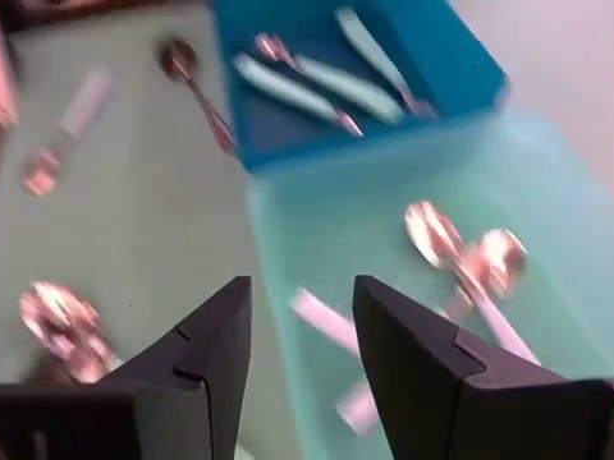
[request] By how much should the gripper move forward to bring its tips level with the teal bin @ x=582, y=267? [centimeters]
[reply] 14.2
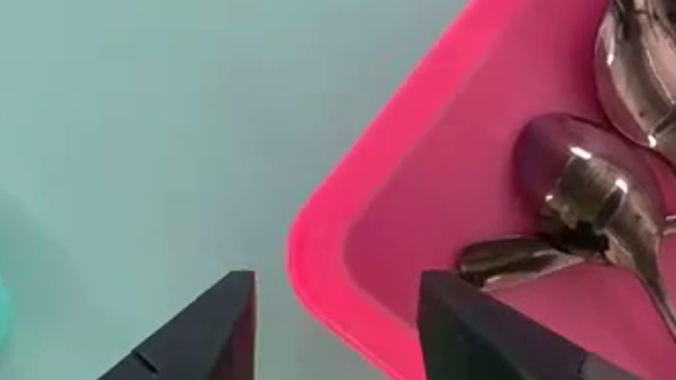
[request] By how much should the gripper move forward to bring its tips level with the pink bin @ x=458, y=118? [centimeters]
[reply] 12.7
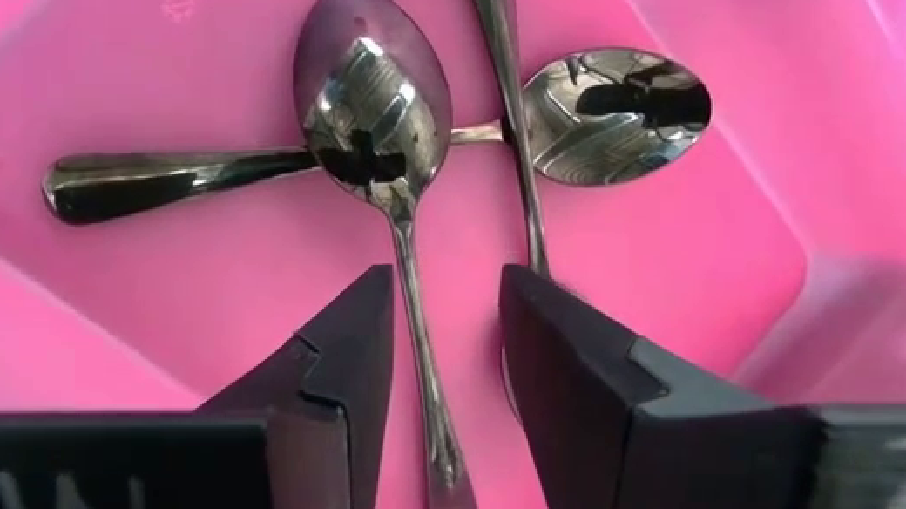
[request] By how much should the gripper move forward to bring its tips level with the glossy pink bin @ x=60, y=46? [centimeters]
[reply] 4.1
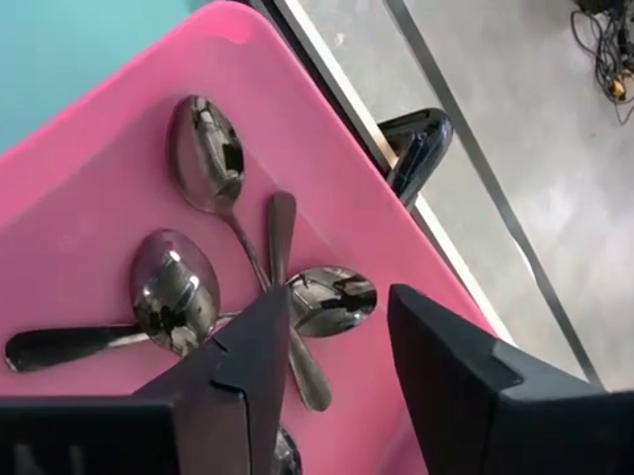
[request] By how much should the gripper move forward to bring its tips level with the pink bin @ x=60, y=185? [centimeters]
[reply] 8.2
